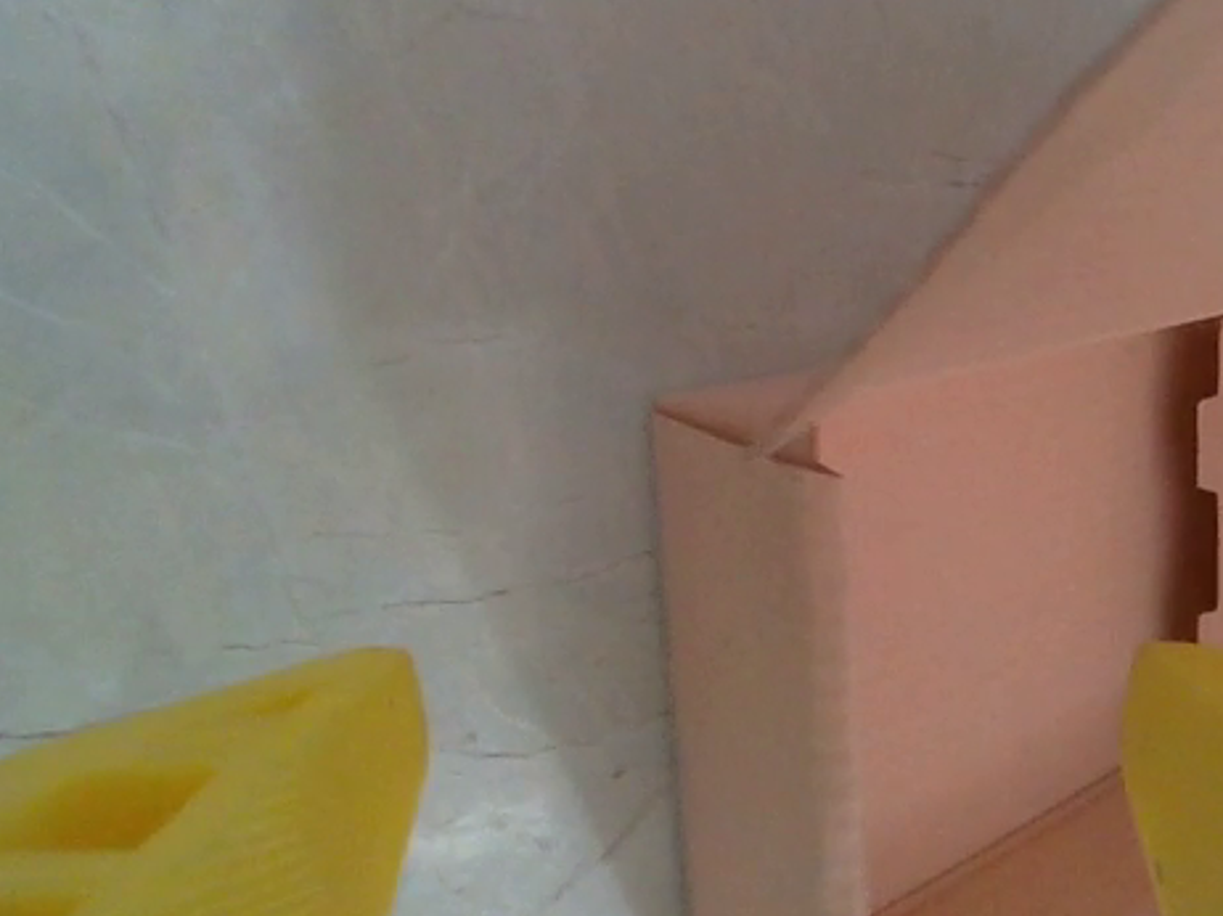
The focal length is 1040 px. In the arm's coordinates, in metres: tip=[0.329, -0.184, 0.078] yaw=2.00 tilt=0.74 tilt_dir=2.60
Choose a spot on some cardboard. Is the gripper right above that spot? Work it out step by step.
Cardboard: pixel (927, 544)
Where the gripper would land: (505, 550)
Offset right in the picture ≈ 0.078 m
Offset up in the picture ≈ -0.013 m
Picture right, in the arm's axes = (cos(yaw), sin(yaw)) = (cos(2.00), sin(2.00)) = (-0.416, 0.909)
Picture up, in the arm's axes = (-sin(yaw), cos(yaw)) = (-0.909, -0.416)
Move = offset right · picture right + offset up · picture up = 0.078 · (-0.416, 0.909) + (-0.013) · (-0.909, -0.416) = (-0.021, 0.076) m
New position = tip + move = (0.329, -0.184) + (-0.021, 0.076) = (0.308, -0.108) m
Distance to move = √((-0.021)² + 0.076²) = 0.079 m
Lined up (within 0.02 m)? 0.079 ≥ 0.02, so no
